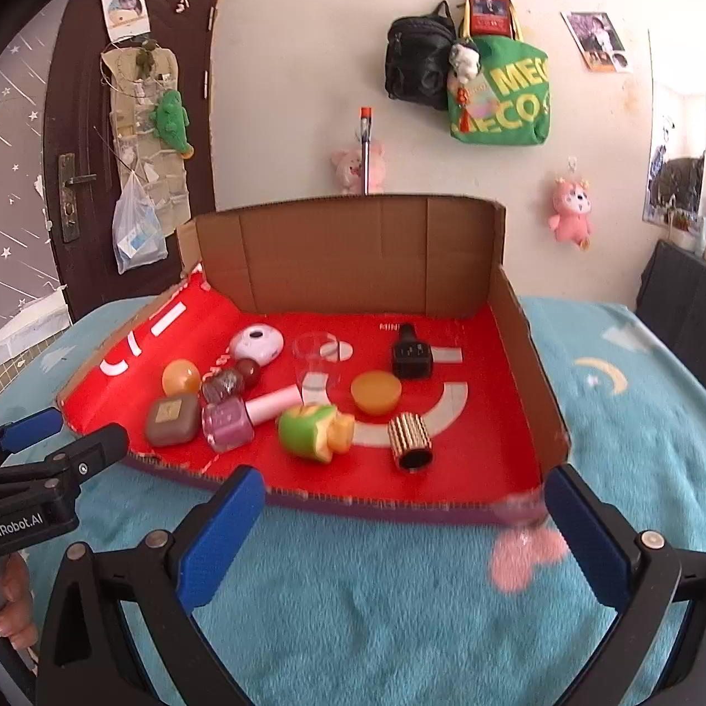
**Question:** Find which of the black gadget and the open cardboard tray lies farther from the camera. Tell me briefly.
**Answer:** the black gadget

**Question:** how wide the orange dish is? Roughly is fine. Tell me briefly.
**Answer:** Around 4 cm, I'd say.

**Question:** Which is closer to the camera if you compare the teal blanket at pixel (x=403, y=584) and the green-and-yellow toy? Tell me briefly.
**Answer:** The teal blanket, by the look of it.

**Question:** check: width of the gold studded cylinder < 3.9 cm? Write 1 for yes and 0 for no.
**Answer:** 1

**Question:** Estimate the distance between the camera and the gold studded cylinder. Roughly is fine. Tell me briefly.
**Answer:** 20 cm from the camera.

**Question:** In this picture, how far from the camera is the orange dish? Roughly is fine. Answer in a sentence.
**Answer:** It's about 25 cm away.

